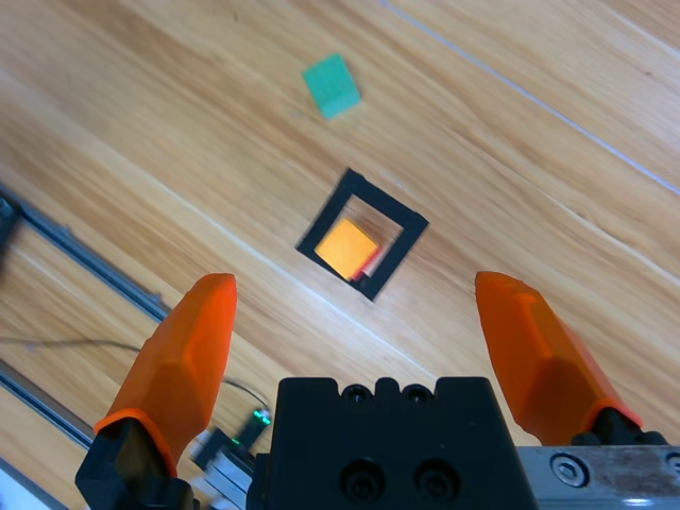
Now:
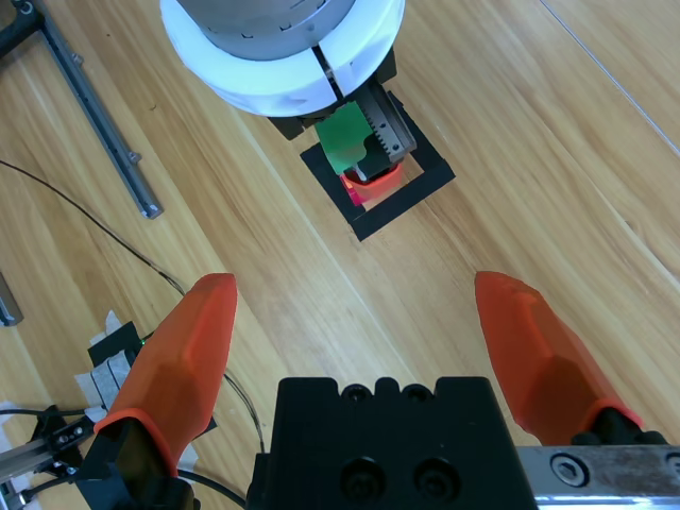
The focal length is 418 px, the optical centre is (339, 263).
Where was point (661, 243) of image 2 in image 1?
[609, 221]
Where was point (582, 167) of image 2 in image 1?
[529, 180]
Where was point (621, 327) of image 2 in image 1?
[597, 297]
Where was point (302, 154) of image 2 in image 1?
[296, 247]
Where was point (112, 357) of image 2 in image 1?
[215, 459]
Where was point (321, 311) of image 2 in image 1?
[363, 366]
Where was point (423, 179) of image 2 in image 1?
[404, 234]
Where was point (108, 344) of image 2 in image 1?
[206, 449]
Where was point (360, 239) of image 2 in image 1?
[372, 299]
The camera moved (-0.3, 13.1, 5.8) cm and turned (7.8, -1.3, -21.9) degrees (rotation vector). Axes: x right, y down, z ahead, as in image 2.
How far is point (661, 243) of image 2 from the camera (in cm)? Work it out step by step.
In image 1: (609, 221)
Lens distortion: small
Corrected for the turn = (609, 221) rotated by (-7.8, 1.3, 21.9) degrees = (611, 385)
Parallax in y = 385 − 243 = 142 px
Pixels from centre = 385 − 263 = 122 px
Depth = (focal length × move down − pixels from centre × move ahead) ÷ parallax = (418 × 13.1 − 122 × 5.8) ÷ 142 = (5475.8 − 707.6) ÷ 142 = 4768.2 ÷ 142 = 33.6 cm
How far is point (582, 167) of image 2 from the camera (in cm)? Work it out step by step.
In image 1: (529, 180)
Lens distortion: small
Corrected for the turn = (529, 180) rotated by (-7.8, 1.3, 21.9) degrees = (546, 315)
Parallax in y = 315 − 167 = 148 px
Pixels from centre = 315 − 263 = 52 px
Depth = (focal length × move down − pixels from centre × move ahead) ÷ parallax = (418 × 13.1 − 52 × 5.8) ÷ 148 = (5475.8 − 301.6) ÷ 148 = 5174.2 ÷ 148 = 35.0 cm
